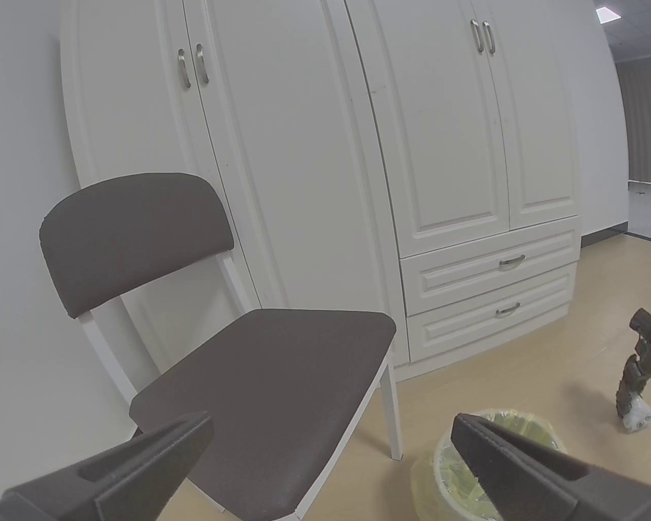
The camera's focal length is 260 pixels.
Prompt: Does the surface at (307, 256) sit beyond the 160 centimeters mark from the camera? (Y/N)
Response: N

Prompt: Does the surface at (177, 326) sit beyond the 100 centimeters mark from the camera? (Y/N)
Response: N

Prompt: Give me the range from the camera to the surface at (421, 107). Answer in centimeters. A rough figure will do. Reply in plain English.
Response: I'd estimate 63 centimeters.

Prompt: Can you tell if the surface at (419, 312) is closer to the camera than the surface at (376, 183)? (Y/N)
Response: N

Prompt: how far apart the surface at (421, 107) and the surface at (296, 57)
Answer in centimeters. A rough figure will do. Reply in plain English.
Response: About 34 centimeters apart.

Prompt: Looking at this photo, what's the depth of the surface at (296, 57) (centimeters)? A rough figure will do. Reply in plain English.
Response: Estimated at 56 centimeters.

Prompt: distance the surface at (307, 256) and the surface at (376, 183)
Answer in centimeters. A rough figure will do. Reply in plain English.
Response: Roughly 26 centimeters.

